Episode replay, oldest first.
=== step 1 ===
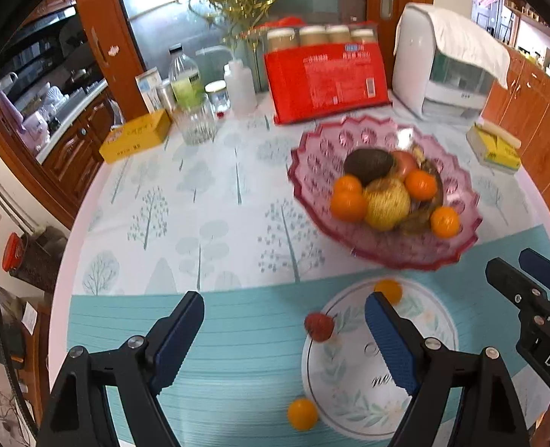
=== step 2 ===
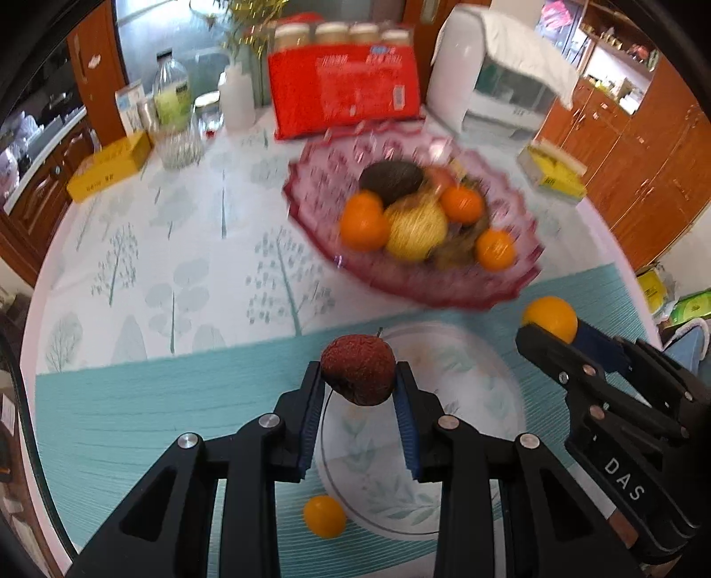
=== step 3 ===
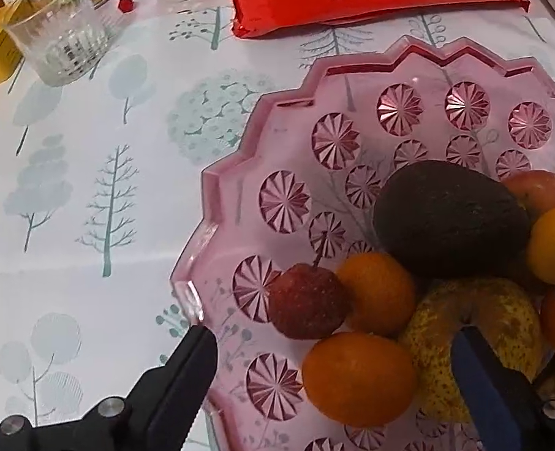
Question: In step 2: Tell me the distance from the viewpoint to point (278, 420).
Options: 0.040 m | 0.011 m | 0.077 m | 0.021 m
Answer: 0.077 m

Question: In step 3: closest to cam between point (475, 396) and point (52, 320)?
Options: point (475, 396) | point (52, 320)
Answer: point (475, 396)

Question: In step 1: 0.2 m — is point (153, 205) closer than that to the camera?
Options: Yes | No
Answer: No

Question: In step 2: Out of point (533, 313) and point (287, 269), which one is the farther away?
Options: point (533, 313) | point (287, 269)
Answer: point (287, 269)

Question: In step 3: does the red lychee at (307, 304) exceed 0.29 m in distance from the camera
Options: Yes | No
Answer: No

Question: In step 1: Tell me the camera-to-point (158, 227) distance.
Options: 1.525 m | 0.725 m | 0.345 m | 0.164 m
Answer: 0.345 m

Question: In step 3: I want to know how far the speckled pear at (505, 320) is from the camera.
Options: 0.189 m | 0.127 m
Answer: 0.127 m

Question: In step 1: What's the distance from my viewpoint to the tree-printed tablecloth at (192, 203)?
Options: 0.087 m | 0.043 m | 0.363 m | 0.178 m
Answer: 0.363 m

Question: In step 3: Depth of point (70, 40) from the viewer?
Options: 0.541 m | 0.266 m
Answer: 0.266 m

